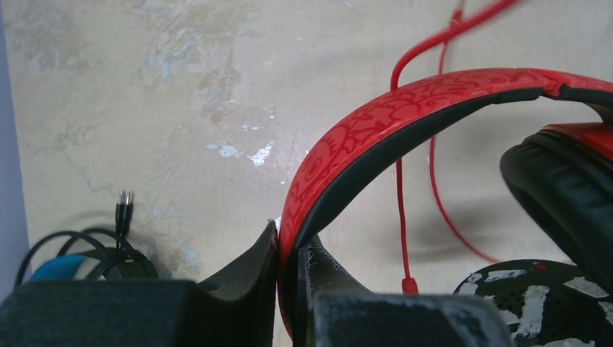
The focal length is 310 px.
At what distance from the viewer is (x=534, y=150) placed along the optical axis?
132mm

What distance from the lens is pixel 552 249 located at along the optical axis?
250 millimetres

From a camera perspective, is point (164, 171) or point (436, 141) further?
point (164, 171)

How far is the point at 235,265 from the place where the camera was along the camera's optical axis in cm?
9.4

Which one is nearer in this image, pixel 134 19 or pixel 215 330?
pixel 215 330

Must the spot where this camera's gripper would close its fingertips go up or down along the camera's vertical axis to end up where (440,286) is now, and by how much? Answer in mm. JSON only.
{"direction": "down", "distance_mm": 73}

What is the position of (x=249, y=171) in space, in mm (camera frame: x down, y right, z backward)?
(-5, -62, -312)

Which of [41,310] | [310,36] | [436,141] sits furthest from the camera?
[310,36]

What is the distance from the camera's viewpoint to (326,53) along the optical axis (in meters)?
0.287

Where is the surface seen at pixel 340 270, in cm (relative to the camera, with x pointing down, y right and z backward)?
(2.8, 0.9, -9.2)

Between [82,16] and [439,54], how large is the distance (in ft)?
1.280

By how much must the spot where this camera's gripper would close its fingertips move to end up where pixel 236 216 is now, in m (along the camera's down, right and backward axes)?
(0.016, -0.069, -0.170)

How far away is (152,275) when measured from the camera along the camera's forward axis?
31.9 centimetres

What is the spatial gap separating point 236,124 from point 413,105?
241mm

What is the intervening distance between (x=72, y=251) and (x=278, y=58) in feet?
1.111

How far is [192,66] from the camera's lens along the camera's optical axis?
0.321 m

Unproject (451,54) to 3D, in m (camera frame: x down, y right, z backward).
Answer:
(-0.103, 0.119, -0.261)

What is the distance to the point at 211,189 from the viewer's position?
0.323 m

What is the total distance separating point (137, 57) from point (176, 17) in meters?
0.062

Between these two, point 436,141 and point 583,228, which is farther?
point 436,141

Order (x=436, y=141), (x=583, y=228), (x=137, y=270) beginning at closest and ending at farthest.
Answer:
1. (x=583, y=228)
2. (x=436, y=141)
3. (x=137, y=270)

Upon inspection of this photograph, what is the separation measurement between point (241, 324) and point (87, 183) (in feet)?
1.280

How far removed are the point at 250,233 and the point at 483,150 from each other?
0.750 feet

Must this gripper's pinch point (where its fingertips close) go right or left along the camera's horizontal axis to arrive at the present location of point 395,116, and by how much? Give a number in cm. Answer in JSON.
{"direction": "right", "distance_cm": 3.4}

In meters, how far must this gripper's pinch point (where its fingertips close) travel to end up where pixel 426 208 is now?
0.166

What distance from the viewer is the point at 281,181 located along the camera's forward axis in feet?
0.997

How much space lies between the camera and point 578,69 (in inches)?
9.44
